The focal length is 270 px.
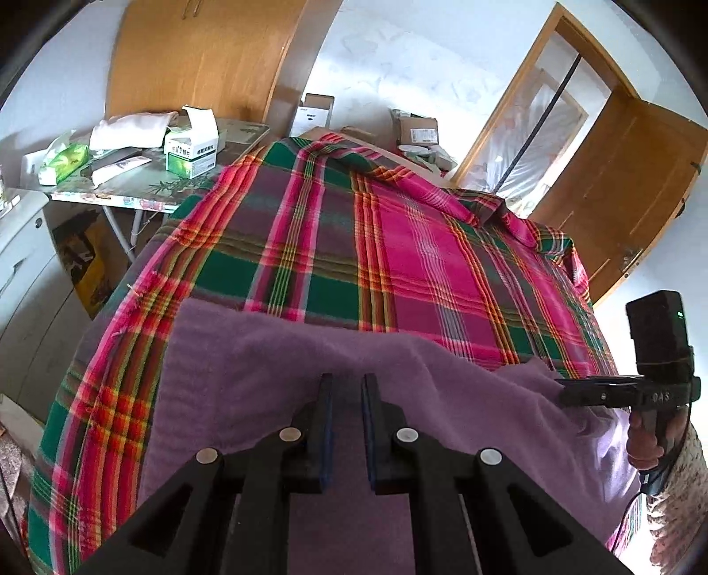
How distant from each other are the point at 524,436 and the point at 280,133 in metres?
1.352

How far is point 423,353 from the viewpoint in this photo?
0.160m

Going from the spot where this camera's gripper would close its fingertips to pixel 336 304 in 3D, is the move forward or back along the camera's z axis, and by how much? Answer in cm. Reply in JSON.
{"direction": "forward", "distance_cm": 6.0}

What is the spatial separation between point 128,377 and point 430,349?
17.7 centimetres

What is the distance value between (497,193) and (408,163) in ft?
5.182

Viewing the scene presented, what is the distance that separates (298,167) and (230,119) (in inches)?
28.82

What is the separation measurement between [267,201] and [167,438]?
21.8 cm

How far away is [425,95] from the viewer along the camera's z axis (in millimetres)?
1030

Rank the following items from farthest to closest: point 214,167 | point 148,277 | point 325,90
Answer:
point 325,90, point 214,167, point 148,277

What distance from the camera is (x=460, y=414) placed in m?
0.151

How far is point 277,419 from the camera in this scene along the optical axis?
11.2 cm

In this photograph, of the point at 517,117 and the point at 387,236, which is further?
the point at 517,117

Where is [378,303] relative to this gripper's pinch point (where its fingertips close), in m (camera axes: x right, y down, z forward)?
(0.021, -0.040, 0.076)

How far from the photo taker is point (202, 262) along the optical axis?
6.55 inches

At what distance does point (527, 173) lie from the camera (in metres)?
1.486

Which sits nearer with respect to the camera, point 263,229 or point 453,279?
point 263,229

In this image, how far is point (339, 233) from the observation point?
0.245m

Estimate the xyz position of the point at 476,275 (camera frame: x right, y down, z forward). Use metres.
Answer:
(0.148, -0.042, 0.296)

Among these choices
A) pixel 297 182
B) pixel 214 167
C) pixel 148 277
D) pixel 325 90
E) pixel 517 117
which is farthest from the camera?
pixel 517 117

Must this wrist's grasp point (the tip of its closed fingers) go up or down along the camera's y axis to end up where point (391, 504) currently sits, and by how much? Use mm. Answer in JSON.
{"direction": "down", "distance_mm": 57}

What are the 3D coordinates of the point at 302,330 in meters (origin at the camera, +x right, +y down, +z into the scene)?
(-0.025, 0.010, 0.136)

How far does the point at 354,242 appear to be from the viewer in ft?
0.800

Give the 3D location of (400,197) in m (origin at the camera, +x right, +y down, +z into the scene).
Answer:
(0.067, -0.153, 0.341)

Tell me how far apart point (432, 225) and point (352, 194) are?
0.114 m

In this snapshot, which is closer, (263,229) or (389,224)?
(263,229)

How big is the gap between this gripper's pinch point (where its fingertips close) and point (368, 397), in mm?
30

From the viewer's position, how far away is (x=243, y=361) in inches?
4.56
